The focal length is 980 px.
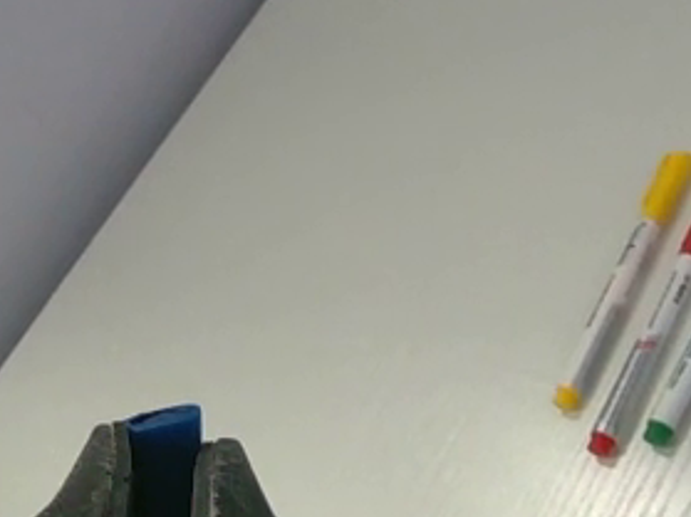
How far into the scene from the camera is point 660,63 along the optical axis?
54.8 cm

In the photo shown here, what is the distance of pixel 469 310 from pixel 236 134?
1.002 feet

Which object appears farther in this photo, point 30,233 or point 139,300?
point 30,233

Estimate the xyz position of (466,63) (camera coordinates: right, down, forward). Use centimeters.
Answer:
(7.4, -12.3, 64.3)

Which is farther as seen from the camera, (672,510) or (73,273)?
(73,273)

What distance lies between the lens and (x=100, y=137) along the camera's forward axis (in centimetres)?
83.0

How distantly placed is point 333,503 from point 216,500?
38.2cm

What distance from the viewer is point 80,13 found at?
0.802m

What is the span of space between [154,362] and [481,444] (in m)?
0.259

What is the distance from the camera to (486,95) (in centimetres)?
61.1

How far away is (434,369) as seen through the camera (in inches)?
19.60

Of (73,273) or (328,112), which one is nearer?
(328,112)

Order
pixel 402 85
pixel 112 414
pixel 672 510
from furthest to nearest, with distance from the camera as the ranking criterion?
pixel 402 85 > pixel 112 414 > pixel 672 510

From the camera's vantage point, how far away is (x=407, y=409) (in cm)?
49.1

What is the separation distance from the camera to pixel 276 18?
0.827m

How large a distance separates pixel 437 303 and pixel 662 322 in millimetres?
125

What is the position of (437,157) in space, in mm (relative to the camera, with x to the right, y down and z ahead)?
(53, -60, 601)

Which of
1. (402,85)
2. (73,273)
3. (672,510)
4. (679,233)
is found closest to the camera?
(672,510)

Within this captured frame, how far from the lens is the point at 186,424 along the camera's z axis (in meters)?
0.140

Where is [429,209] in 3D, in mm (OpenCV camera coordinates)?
(47, -28, 576)

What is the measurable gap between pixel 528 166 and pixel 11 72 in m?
0.434

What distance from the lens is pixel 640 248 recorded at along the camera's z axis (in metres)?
0.467

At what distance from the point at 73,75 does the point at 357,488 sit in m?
0.482
